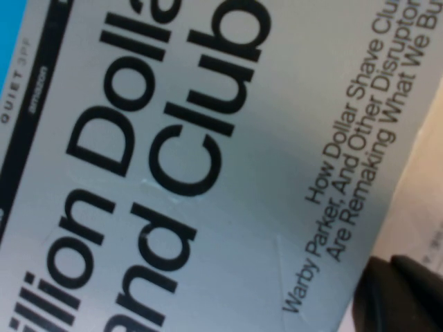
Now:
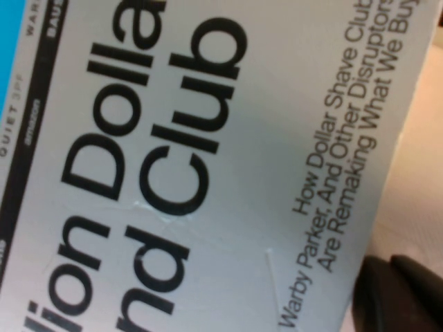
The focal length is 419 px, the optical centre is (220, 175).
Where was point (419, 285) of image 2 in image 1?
on the gripper
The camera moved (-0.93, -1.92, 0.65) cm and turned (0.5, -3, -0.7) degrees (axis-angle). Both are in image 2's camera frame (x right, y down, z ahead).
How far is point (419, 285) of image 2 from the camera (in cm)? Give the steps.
In image 1: it moves with the camera, so can't triangulate
Depth ≈ 9.7 cm
